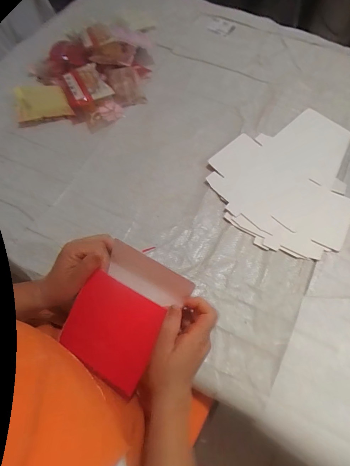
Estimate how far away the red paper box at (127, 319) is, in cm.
39.4
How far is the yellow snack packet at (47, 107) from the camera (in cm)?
67.7
